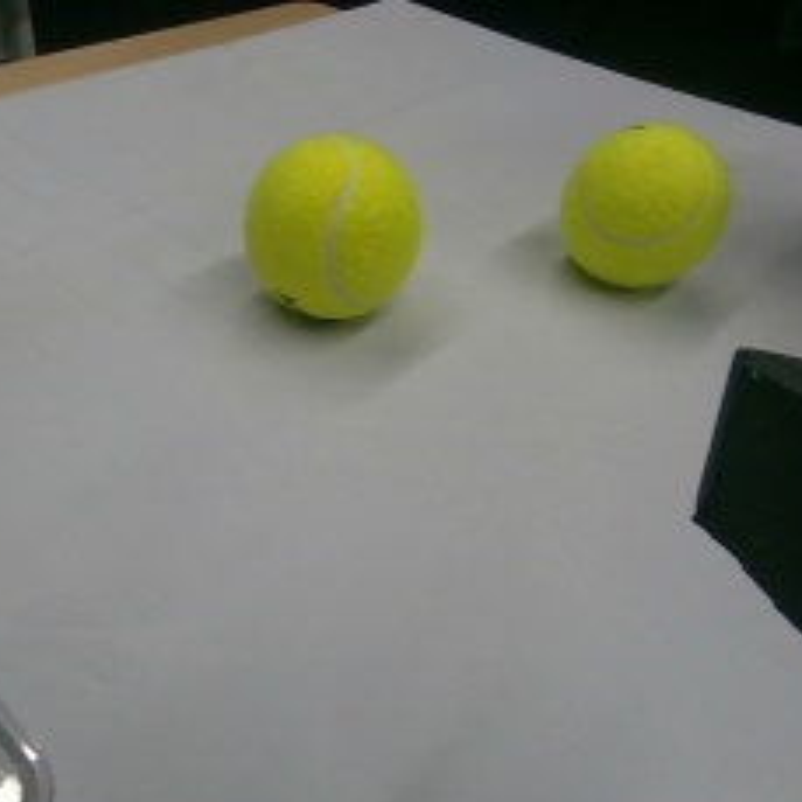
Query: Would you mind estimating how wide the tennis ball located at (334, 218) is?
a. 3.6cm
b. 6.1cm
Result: b. 6.1cm
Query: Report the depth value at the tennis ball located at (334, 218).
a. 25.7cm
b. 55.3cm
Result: a. 25.7cm
